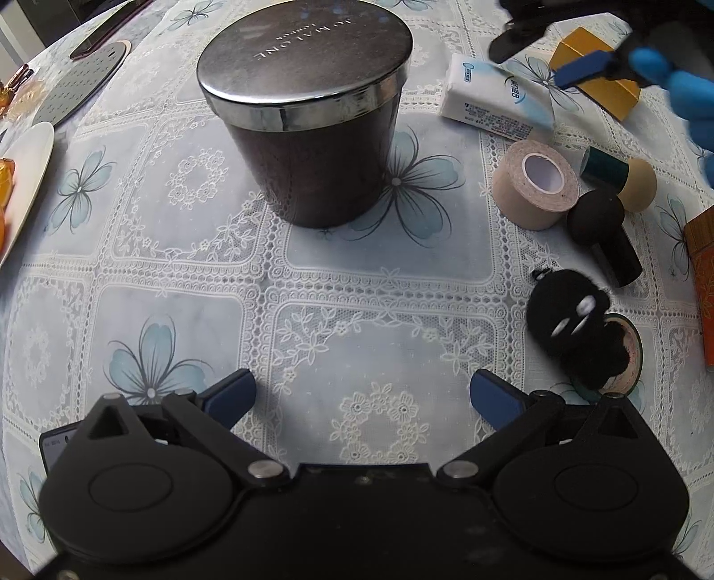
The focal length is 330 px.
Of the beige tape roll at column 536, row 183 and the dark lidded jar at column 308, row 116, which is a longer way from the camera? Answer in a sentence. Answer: The beige tape roll lies farther out.
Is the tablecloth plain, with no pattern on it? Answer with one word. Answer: No
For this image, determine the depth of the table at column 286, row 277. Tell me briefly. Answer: 6.8 inches from the camera.
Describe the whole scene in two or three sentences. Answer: A gripper with two blue-tipped jaws is held over a table covered with a pale, lace-patterned floral cloth. A dark container with a shiny lid stands near the top, and a tissue pack, a roll of tape, a black fuzzy toy and other small items are gathered on the right. Part of a second gripper and a blue-gloved hand show at the top right.
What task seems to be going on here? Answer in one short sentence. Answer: Someone seems to be using hand-held grippers to handle small items on a table.
